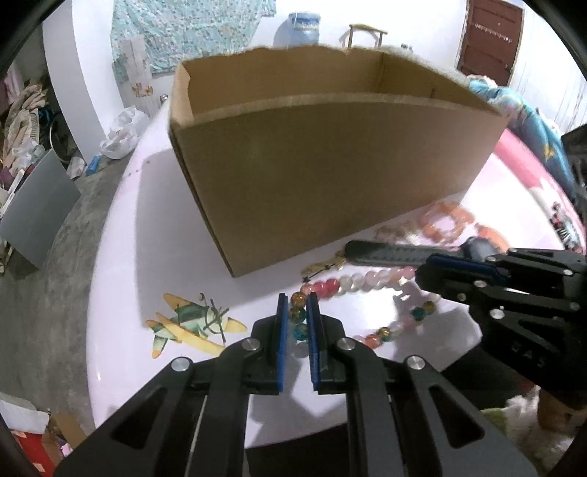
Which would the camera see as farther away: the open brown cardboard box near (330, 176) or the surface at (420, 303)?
the surface at (420, 303)
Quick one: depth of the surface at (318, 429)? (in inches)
About 3.9 inches.
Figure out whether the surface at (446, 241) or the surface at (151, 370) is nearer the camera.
The surface at (151, 370) is nearer.
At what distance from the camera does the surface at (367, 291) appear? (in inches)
I'd estimate 5.8 inches.
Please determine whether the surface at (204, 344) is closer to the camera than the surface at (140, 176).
Yes
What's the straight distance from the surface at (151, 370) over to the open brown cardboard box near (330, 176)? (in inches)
Approximately 6.5 inches.
